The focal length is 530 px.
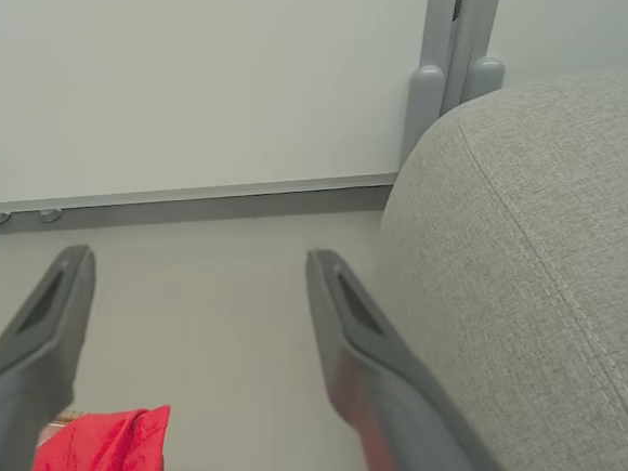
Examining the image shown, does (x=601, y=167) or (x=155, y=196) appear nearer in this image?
(x=601, y=167)

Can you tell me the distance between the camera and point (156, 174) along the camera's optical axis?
28.94 inches

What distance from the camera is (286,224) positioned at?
0.81 meters

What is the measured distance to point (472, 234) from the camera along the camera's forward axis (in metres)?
0.36

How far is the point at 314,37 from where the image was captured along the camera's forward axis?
64.1 centimetres

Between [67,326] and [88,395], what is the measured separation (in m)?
0.57

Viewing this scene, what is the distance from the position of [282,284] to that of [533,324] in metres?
0.45

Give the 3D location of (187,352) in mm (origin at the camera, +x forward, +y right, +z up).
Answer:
(637, -152, -144)

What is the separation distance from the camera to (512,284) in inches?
12.56

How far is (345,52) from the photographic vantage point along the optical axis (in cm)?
66.0

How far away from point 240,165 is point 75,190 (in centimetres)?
25.1

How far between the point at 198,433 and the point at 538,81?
1.482 ft

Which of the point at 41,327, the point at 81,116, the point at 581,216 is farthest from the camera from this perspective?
the point at 81,116

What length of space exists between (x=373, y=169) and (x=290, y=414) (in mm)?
359

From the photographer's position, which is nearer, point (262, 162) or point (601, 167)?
point (601, 167)

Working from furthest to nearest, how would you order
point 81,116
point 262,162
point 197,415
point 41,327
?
point 262,162, point 81,116, point 197,415, point 41,327

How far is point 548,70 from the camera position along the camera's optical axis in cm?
71.8

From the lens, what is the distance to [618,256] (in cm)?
29.7

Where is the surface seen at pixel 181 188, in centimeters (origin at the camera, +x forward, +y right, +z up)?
(75.7, -19.1, 6.8)

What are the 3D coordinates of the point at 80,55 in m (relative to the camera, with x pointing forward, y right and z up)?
(0.605, -0.283, 0.224)

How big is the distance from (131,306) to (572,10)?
63.6 cm

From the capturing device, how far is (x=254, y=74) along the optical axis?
25.91 inches

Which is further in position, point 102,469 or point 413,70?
point 413,70
